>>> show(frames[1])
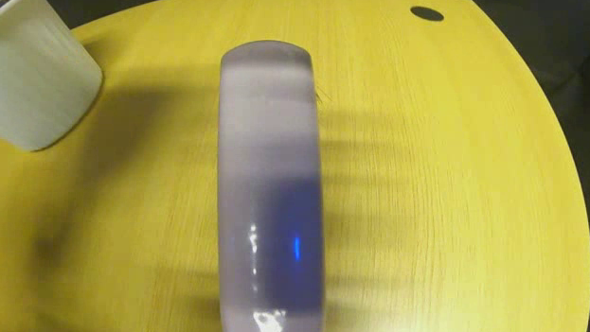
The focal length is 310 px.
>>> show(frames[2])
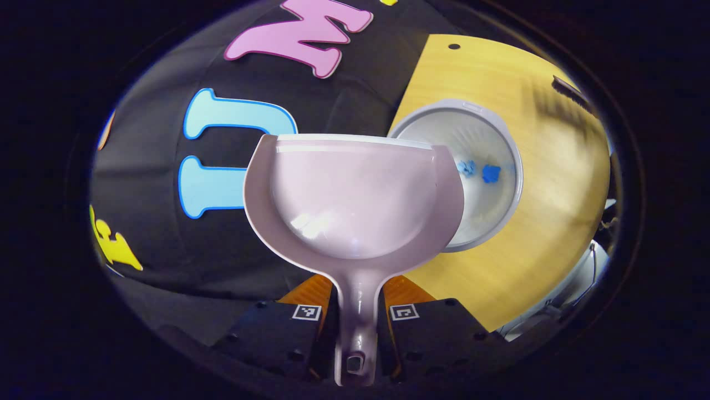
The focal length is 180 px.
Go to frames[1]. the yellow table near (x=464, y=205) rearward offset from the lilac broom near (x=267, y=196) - 12.1 cm
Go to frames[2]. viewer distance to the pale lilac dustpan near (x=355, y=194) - 15.9 cm
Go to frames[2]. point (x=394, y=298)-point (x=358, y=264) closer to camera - point (x=394, y=298)
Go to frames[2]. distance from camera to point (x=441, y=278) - 43.7 cm
